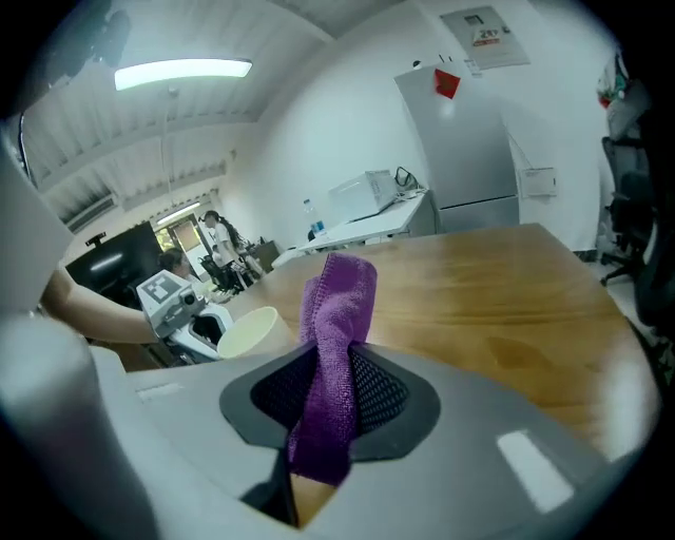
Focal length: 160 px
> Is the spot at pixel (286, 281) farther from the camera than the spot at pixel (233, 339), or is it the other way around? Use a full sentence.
Comparing the spot at pixel (286, 281) with the spot at pixel (233, 339), the object at greater depth is the spot at pixel (286, 281).
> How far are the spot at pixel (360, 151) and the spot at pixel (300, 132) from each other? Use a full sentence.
From the spot at pixel (360, 151) to the spot at pixel (300, 132) it is 0.94 m.
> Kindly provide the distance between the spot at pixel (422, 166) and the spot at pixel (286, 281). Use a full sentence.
A string stretched from the spot at pixel (422, 166) to the spot at pixel (286, 281) would measure 1.57 m.
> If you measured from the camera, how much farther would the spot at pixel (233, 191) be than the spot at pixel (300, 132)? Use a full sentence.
Seen from the camera, the spot at pixel (233, 191) lies further off than the spot at pixel (300, 132) by about 1.49 m.
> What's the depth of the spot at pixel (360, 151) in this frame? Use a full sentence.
In camera coordinates, the spot at pixel (360, 151) has a depth of 1.51 m.
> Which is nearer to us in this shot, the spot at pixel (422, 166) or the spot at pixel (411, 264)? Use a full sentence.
Comparing how far the spot at pixel (422, 166) and the spot at pixel (411, 264) are from the camera, the nearer is the spot at pixel (411, 264).
